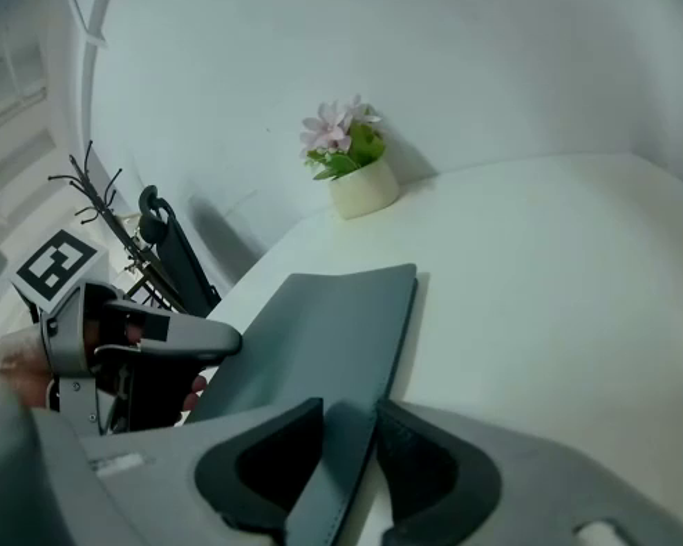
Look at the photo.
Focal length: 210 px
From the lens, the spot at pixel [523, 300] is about 11.0 centimeters away.
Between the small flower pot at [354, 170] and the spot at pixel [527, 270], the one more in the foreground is the spot at pixel [527, 270].
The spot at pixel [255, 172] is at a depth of 59.9 centimeters.
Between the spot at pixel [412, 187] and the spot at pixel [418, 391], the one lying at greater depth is the spot at pixel [412, 187].
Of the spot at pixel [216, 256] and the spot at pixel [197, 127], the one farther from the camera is the spot at pixel [216, 256].
